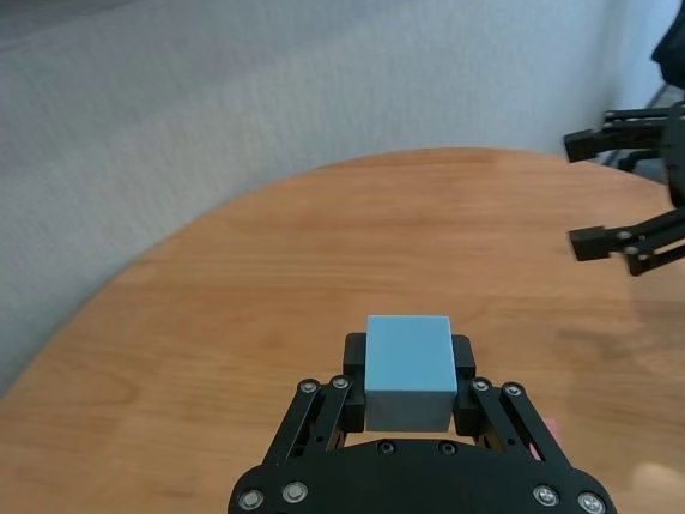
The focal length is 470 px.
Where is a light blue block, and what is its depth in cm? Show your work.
Pixel: (411, 385)
Endpoints: (410, 315), (410, 430)
Apparent span = 430 - 315 = 115 px
Real span ≈ 3.8 cm
Depth = focal length · real span / apparent span = 470 · 3.8 / 115 = 15.5 cm
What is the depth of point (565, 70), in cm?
119.9
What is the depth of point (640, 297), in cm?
33.1
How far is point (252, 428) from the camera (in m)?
0.295
